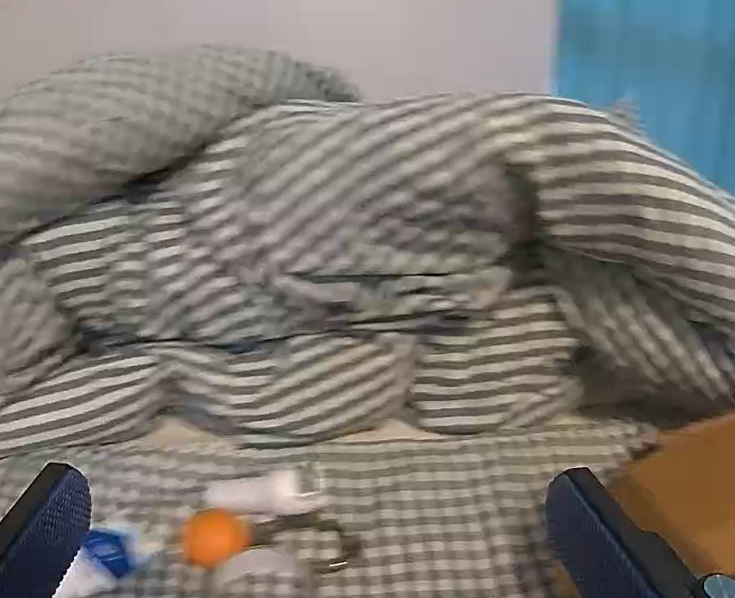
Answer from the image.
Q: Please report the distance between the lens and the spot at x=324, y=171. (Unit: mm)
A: 469 millimeters
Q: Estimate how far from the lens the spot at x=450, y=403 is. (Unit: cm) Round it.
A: 57 centimeters
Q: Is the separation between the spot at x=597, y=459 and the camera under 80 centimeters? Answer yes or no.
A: Yes
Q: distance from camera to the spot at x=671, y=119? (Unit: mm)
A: 1504 millimeters
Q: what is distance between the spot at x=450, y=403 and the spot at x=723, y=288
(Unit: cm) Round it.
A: 30 centimeters
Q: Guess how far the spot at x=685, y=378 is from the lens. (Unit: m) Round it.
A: 0.47 meters
